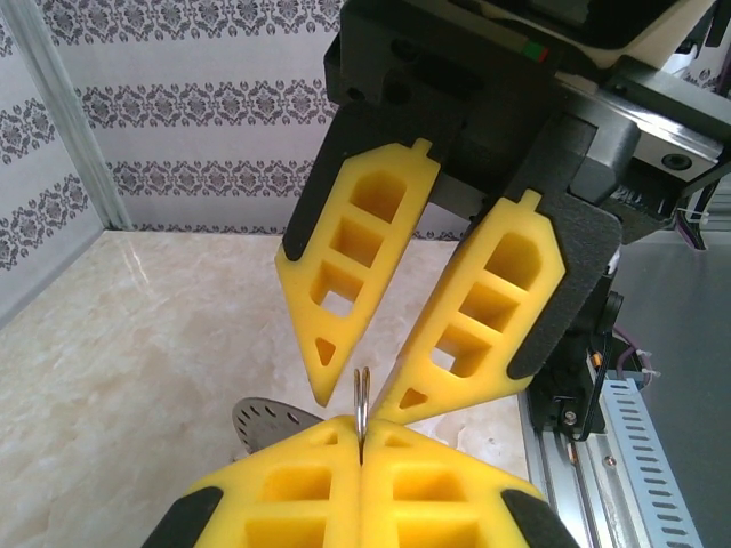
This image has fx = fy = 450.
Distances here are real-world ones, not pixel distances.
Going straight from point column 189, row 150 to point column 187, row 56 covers 16 cm.
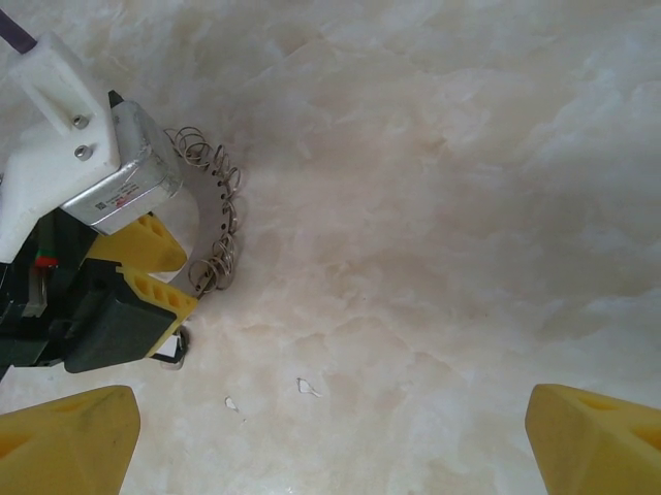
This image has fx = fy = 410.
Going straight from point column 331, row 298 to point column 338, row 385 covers 5 cm.
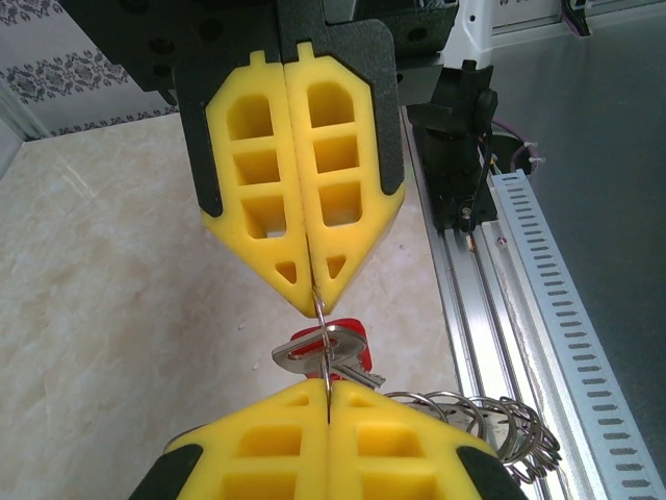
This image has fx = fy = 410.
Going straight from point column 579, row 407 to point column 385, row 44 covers 36 cm.
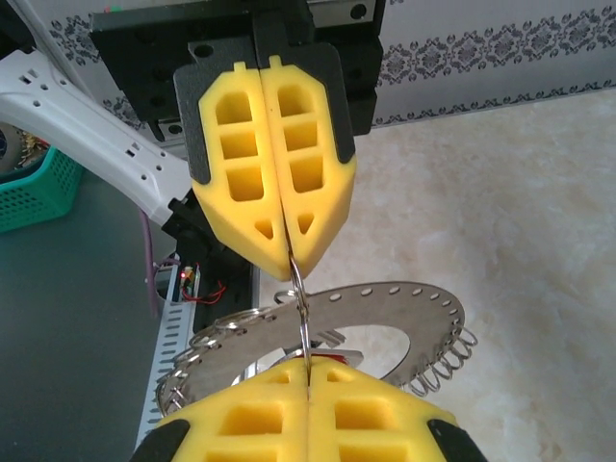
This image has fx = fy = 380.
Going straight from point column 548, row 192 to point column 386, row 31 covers 34 cm.
